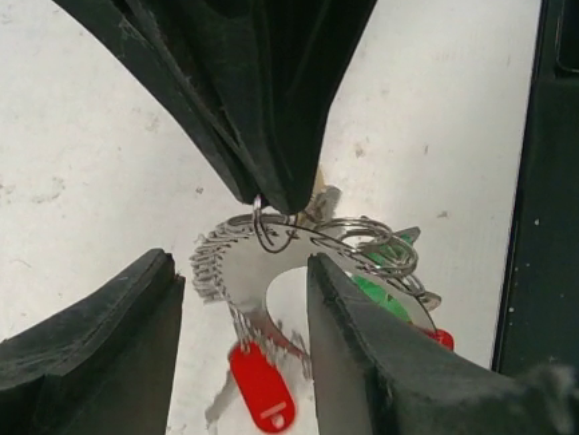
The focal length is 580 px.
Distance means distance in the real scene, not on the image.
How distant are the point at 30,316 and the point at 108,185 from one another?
102 millimetres

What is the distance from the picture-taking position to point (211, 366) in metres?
0.320

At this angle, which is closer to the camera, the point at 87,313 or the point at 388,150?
the point at 87,313

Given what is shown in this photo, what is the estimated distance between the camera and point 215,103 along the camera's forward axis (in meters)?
0.117

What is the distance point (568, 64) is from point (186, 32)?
0.364m

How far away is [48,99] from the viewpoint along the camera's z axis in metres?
0.455

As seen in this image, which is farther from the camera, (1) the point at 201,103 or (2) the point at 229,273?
(2) the point at 229,273

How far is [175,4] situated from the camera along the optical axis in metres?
0.091

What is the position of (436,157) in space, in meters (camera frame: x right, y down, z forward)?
(0.093, -0.039, 0.373)

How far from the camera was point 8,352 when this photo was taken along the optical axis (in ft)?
0.263

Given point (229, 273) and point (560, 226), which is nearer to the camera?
point (229, 273)

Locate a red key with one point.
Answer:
[262,387]

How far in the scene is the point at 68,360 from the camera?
0.076 metres

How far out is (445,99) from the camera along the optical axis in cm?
39.8

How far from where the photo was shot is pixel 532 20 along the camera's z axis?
1.399 feet

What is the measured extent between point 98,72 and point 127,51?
384 millimetres

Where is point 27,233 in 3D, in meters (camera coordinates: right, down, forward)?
(-0.179, 0.011, 0.386)

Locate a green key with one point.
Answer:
(383, 299)

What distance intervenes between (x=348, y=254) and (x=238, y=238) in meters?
0.030
